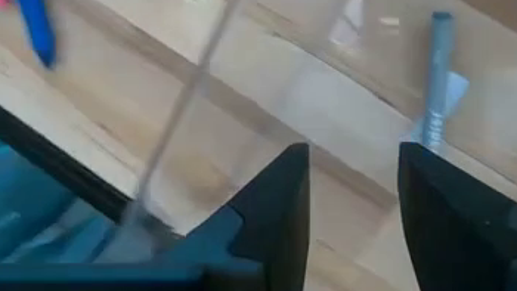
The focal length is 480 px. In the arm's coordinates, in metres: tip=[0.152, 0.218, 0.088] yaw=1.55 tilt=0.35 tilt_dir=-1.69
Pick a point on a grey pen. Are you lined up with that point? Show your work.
Grey pen: pixel (443, 21)
Where the gripper would land: (421, 55)
Error right in the image ≈ 0.008 m
Error up in the image ≈ 0.015 m
Image right, in the arm's axes = (cos(yaw), sin(yaw)) = (cos(1.55), sin(1.55)) = (0.021, 1.000)
Image up, in the arm's axes = (-sin(yaw), cos(yaw)) = (-1.000, 0.021)
Move = error right × image right + error up × image up = 0.008 × (0.021, 1.000) + 0.015 × (-1.000, 0.021) = (-0.015, 0.008) m
Target = tip + move = (0.152, 0.218) + (-0.015, 0.008) = (0.137, 0.226) m
Distance to move = √((-0.015)² + 0.008²) = 0.017 m
Lined up (within 0.02 m)? 0.017 < 0.02, so yes
